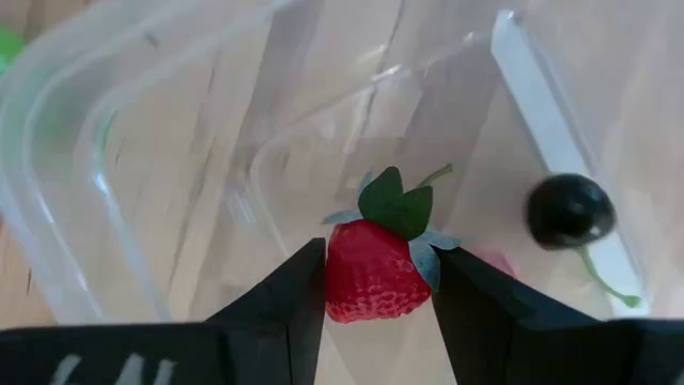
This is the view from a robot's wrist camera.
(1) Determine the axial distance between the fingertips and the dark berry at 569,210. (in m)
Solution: 0.014 meters.
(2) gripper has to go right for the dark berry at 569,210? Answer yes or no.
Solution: Yes.
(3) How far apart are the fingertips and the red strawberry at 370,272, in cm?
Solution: 1.6 centimeters.
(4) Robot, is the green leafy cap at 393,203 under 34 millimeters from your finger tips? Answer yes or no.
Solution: Yes.
